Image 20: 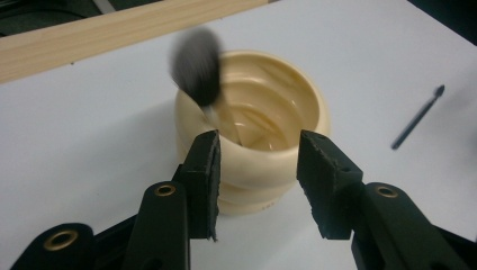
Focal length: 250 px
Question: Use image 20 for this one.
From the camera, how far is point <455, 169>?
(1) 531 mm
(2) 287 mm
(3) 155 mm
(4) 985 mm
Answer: (2) 287 mm

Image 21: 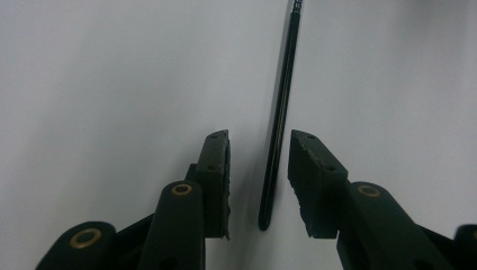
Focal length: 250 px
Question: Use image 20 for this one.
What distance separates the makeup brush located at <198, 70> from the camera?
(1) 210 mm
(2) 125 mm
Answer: (2) 125 mm

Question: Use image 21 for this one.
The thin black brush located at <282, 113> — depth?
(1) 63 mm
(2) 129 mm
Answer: (2) 129 mm

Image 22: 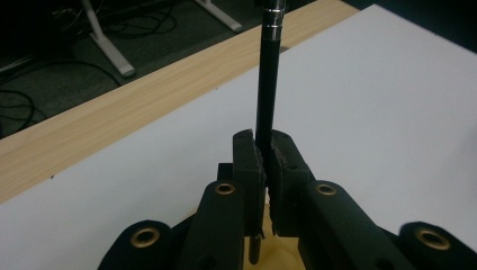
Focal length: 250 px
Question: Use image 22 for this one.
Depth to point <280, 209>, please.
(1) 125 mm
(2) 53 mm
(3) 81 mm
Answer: (3) 81 mm

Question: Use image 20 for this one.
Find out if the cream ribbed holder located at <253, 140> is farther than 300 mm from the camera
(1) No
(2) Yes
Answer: (1) No

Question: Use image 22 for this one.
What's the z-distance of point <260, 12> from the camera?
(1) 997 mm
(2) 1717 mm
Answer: (2) 1717 mm

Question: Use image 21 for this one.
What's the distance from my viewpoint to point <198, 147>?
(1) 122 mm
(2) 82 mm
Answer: (1) 122 mm

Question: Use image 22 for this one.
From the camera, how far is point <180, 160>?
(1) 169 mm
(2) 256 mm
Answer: (2) 256 mm

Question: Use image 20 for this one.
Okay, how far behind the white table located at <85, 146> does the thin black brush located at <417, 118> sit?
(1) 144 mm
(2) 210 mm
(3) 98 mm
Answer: (3) 98 mm

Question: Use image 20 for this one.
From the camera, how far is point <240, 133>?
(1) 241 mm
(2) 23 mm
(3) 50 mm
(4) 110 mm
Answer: (1) 241 mm

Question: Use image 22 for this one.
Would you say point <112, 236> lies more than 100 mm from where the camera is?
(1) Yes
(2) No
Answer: (1) Yes

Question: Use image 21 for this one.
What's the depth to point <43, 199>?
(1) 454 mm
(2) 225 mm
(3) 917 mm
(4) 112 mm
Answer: (4) 112 mm

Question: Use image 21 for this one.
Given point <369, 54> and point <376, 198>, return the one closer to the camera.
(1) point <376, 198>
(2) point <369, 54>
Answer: (1) point <376, 198>

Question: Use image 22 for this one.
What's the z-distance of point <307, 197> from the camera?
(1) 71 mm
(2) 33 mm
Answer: (1) 71 mm

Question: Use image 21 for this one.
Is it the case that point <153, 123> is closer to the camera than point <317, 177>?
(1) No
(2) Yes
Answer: (1) No

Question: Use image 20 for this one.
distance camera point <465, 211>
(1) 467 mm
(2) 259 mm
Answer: (2) 259 mm

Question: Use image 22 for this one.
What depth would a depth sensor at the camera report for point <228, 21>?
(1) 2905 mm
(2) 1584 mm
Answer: (2) 1584 mm

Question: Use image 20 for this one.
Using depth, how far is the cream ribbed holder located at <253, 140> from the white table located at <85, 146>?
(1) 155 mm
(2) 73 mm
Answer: (1) 155 mm

